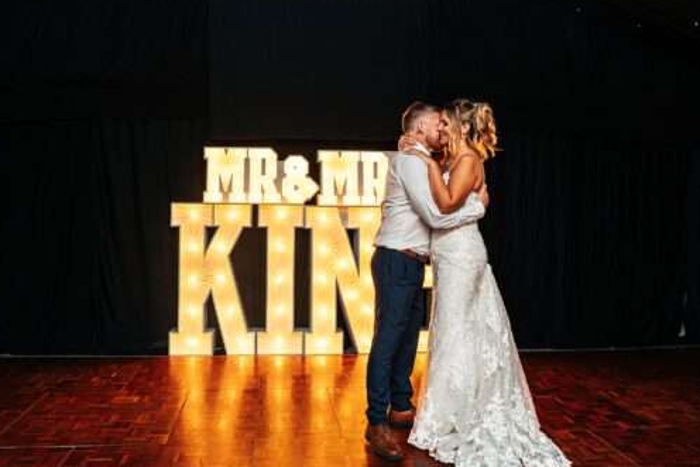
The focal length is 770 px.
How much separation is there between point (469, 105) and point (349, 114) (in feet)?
8.42

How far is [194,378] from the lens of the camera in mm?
5104

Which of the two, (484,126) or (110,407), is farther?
(110,407)

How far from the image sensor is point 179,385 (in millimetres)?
4900

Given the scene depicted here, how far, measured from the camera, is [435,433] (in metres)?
3.49

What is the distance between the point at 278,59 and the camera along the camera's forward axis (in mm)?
5951

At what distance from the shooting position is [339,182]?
6005 millimetres

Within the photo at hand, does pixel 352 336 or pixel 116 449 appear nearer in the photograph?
pixel 116 449

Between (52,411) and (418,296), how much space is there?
7.06ft

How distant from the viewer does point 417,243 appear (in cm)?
355

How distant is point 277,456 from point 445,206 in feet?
4.43

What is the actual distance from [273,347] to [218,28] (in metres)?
2.49

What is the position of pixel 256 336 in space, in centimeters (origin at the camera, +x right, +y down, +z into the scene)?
(-71, 78, 590)

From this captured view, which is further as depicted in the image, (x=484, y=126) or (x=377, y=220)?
(x=377, y=220)

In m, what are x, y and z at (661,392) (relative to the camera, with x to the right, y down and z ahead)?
(1.93, 0.99, 4.85)

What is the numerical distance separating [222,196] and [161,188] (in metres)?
0.58

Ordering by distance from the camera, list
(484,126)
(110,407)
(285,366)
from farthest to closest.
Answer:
(285,366) > (110,407) > (484,126)

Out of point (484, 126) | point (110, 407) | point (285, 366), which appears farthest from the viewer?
point (285, 366)

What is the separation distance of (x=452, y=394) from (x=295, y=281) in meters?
3.10

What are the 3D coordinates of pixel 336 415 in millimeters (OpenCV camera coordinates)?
(-72, 979, 4187)

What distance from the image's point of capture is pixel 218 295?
5857 mm

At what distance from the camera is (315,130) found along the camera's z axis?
5995mm

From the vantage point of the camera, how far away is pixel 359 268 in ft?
19.6
